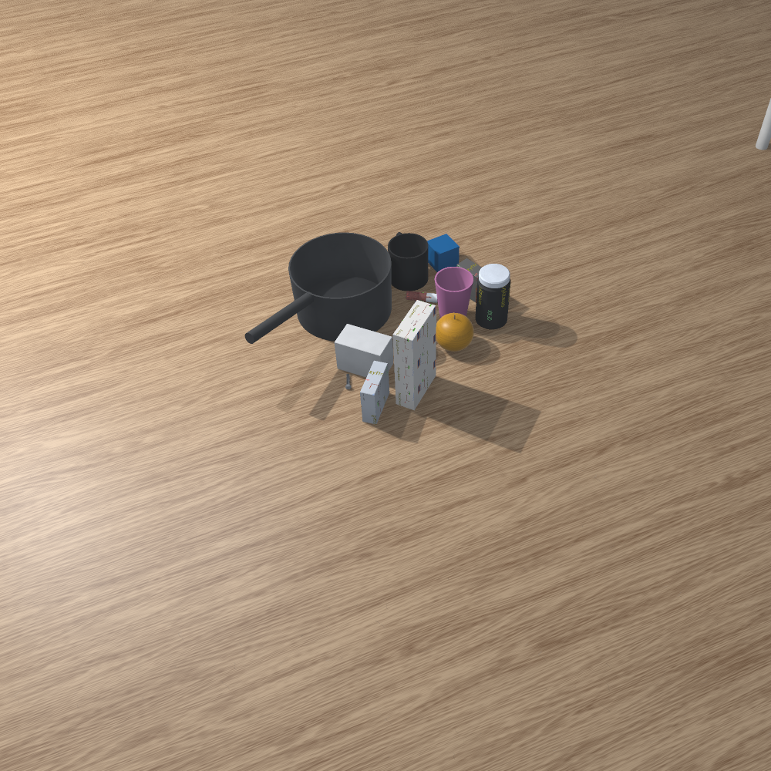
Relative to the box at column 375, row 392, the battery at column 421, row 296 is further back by twenty-six centimetres.
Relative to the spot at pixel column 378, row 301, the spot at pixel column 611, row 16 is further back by ninety-three centimetres.
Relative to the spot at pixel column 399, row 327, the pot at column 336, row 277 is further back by thirty-six centimetres.
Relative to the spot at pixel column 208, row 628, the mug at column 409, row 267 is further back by forty-four centimetres.
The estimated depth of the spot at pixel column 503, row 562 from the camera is one hundred thirty-one centimetres.
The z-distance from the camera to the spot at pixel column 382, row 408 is one hundred fifty-three centimetres.
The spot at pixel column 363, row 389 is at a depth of one hundred forty-six centimetres.
